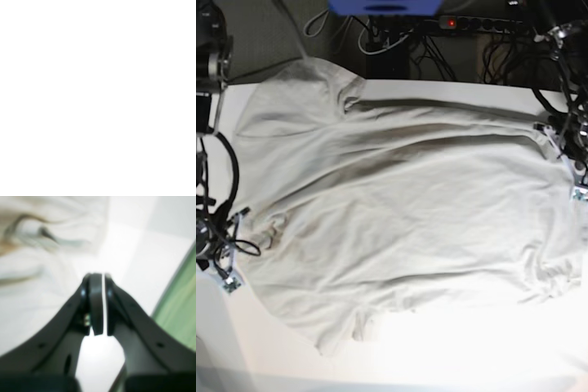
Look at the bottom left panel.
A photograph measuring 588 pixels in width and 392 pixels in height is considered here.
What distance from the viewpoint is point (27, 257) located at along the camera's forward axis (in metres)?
0.173

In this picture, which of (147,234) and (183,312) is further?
(183,312)

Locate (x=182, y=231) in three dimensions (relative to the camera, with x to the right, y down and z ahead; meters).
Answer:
(0.145, -0.106, 0.249)

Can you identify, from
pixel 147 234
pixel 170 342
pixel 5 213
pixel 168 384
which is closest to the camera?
pixel 168 384

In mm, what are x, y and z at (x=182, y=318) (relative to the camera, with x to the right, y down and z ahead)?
(181, 53, 313)

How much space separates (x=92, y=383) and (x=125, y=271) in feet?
0.679

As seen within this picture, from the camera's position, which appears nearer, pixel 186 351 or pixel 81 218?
pixel 186 351

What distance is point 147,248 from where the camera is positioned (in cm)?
23.2

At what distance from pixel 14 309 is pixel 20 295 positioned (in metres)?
0.019

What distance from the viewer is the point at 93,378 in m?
0.266

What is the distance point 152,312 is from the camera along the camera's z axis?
27.7cm

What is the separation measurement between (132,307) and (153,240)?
0.187 meters

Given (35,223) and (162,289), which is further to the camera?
(162,289)

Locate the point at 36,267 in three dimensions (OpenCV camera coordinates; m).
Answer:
(-0.072, -0.032, 0.179)

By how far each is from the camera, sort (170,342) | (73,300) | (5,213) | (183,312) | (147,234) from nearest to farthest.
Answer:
(170,342)
(73,300)
(5,213)
(147,234)
(183,312)

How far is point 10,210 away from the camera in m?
0.155

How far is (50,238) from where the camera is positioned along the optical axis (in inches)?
6.96

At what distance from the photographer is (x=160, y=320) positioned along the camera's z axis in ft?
0.940

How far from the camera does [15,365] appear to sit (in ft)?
0.162

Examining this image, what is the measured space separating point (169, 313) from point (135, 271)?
12.5 centimetres

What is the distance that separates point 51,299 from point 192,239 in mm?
262

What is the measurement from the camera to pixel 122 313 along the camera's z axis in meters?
0.083

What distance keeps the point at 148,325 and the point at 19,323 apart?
0.171 metres
